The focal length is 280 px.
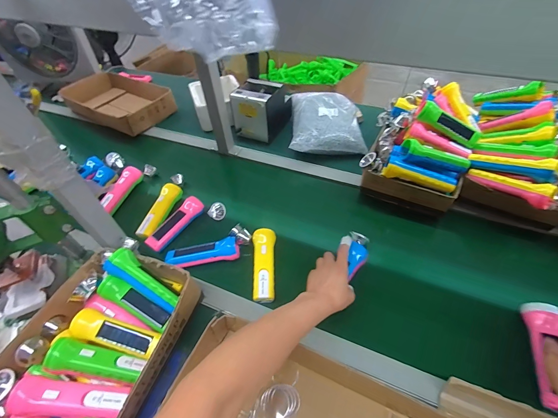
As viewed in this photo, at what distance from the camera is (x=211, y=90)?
2.439 feet

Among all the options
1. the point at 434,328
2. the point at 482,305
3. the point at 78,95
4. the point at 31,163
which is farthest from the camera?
the point at 78,95

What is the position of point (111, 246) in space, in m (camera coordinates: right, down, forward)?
(-0.331, 0.073, 0.560)

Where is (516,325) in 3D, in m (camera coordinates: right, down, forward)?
(0.460, 0.227, 0.550)

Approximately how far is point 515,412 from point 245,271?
0.521 m

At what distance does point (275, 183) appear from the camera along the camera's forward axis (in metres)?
0.966

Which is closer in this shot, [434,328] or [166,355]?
[166,355]

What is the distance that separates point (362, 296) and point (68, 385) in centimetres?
75.0

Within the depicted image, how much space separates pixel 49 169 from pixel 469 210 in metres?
0.869

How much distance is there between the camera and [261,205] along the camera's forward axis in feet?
3.310

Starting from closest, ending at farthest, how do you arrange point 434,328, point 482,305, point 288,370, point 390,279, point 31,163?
point 31,163, point 288,370, point 482,305, point 434,328, point 390,279

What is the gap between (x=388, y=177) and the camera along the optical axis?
2.227 ft

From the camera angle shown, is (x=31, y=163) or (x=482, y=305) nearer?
(x=31, y=163)

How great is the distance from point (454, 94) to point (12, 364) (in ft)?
3.480

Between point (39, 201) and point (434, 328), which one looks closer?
point (39, 201)

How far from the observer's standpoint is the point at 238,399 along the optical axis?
0.947 ft

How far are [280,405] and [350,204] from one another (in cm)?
56.5

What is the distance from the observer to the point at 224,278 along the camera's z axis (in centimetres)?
66.1

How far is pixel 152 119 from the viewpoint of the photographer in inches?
39.48

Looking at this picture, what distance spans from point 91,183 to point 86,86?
92.4cm

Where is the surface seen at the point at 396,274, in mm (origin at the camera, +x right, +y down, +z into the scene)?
(351, 196, 847)

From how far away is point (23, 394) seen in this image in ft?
1.322

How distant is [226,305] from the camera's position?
0.586 m
